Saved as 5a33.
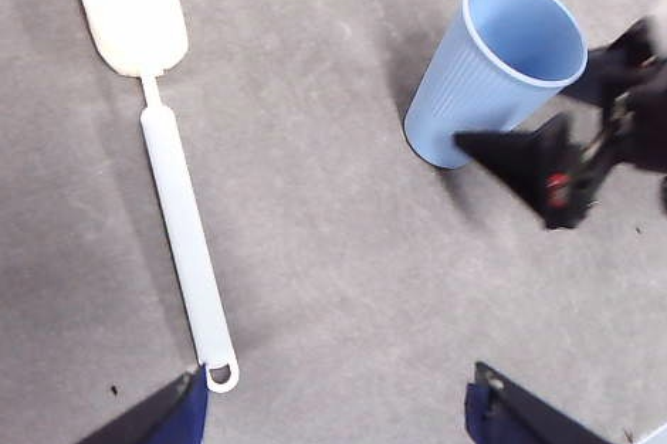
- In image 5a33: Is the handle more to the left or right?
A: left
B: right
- A
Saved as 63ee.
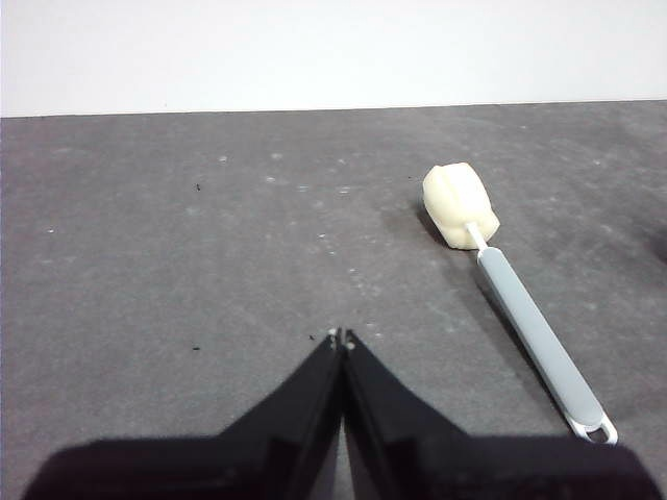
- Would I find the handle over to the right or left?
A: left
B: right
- B
